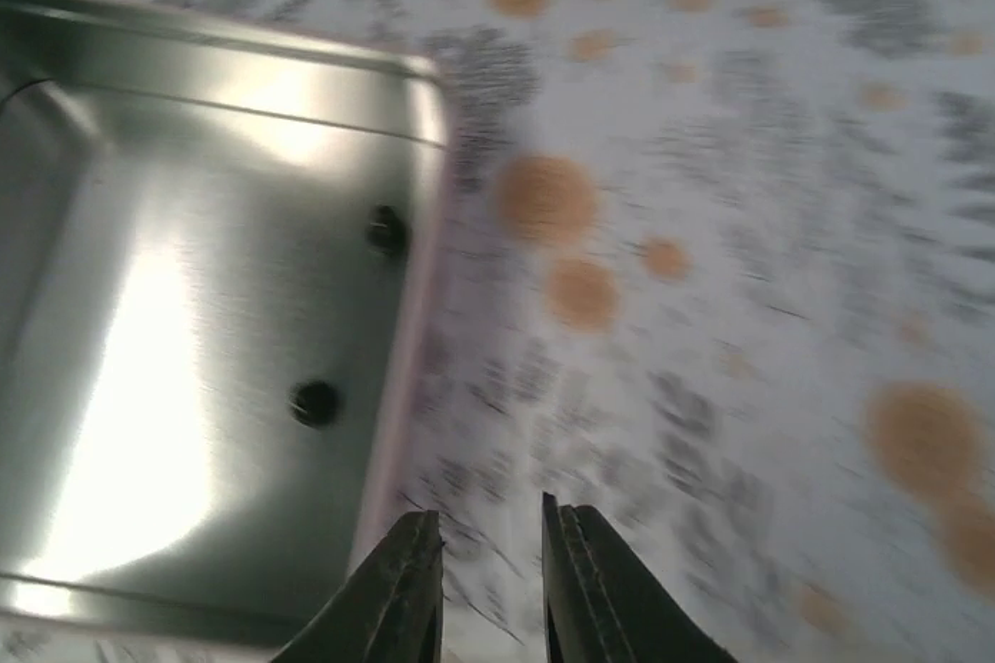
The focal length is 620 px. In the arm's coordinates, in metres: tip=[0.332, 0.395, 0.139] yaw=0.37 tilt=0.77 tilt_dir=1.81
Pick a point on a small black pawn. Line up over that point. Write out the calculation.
Small black pawn: pixel (315, 397)
Where the gripper would land: (467, 535)
Gap right in the image ≈ -0.055 m
Gap up in the image ≈ 0.045 m
Image right, in the arm's axes = (cos(yaw), sin(yaw)) = (cos(0.37), sin(0.37)) = (0.932, 0.362)
Image up, in the arm's axes = (-sin(yaw), cos(yaw)) = (-0.362, 0.932)
Move = gap right * image right + gap up * image up = -0.055 * (0.932, 0.362) + 0.045 * (-0.362, 0.932) = (-0.068, 0.022) m
Target = tip + move = (0.332, 0.395) + (-0.068, 0.022) = (0.264, 0.417) m
Distance to move = sqrt((-0.068)^2 + 0.022^2) = 0.071 m
Lined up before moving (within 0.02 m)? 0.071 >= 0.02, so no
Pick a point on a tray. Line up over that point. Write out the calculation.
Tray: pixel (163, 169)
Where the gripper would land: (467, 535)
Gap right in the image ≈ -0.121 m
Gap up in the image ≈ 0.135 m
Image right, in the arm's axes = (cos(yaw), sin(yaw)) = (cos(0.37), sin(0.37)) = (0.932, 0.362)
Image up, in the arm's axes = (-sin(yaw), cos(yaw)) = (-0.362, 0.932)
Move = gap right * image right + gap up * image up = -0.121 * (0.932, 0.362) + 0.135 * (-0.362, 0.932) = (-0.162, 0.082) m
Target = tip + move = (0.332, 0.395) + (-0.162, 0.082) = (0.170, 0.477) m
Distance to move = sqrt((-0.162)^2 + 0.082^2) = 0.182 m
Lined up before moving (within 0.02 m)? 0.182 >= 0.02, so no
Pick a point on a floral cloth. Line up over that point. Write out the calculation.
Floral cloth: pixel (761, 340)
Where the gripper would land: (467, 535)
Gap right in the image ≈ 0.114 m
Gap up in the image ≈ 0.072 m
Image right, in the arm's axes = (cos(yaw), sin(yaw)) = (cos(0.37), sin(0.37)) = (0.932, 0.362)
Image up, in the arm's axes = (-sin(yaw), cos(yaw)) = (-0.362, 0.932)
Move = gap right * image right + gap up * image up = 0.114 * (0.932, 0.362) + 0.072 * (-0.362, 0.932) = (0.080, 0.108) m
Target = tip + move = (0.332, 0.395) + (0.080, 0.108) = (0.412, 0.503) m
Distance to move = sqrt(0.080^2 + 0.108^2) = 0.134 m
Lined up before moving (within 0.02 m)? 0.134 >= 0.02, so no
